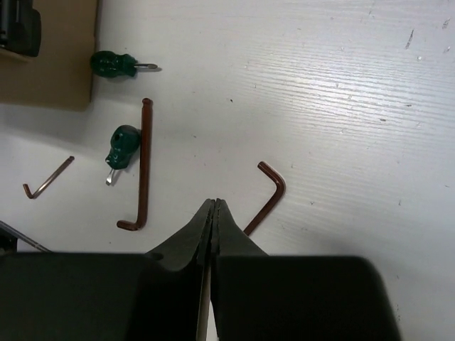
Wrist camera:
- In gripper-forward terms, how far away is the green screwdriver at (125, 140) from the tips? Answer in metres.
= 0.169
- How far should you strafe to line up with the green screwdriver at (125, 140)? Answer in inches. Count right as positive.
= -4.8
